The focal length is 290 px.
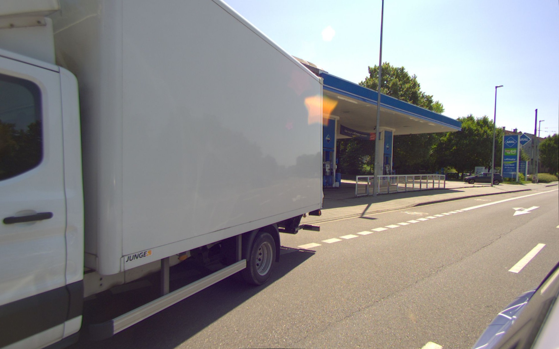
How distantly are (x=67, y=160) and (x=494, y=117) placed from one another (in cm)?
6391

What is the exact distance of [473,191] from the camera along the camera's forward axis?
21.0 metres

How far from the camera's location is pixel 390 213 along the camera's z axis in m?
10.5

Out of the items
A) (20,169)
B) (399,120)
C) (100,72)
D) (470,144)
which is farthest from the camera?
(470,144)

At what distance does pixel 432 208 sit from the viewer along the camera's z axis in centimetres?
1188

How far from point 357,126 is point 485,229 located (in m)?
17.5

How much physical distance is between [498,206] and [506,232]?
23.6 ft

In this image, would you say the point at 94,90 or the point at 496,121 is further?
the point at 496,121

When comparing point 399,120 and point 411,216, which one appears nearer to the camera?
point 411,216

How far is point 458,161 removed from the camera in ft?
168

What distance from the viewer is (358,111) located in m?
17.6

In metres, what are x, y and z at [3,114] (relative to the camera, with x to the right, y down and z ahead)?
(-1.59, -0.32, 1.69)

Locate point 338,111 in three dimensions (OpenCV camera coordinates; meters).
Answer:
(3.86, -3.54, 17.70)

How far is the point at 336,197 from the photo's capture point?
14741 millimetres

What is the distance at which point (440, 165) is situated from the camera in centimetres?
5672

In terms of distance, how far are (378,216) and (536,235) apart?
13.1ft

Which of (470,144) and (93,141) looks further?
(470,144)

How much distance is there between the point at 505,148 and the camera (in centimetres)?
4316

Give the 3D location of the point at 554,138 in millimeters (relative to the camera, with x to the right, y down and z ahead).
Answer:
(64841, -7332, 67340)

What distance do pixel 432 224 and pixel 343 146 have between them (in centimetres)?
4330

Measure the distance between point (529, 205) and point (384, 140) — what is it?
10.7 meters

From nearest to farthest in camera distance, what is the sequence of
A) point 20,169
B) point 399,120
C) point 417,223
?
1. point 20,169
2. point 417,223
3. point 399,120

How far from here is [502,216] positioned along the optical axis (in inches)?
403
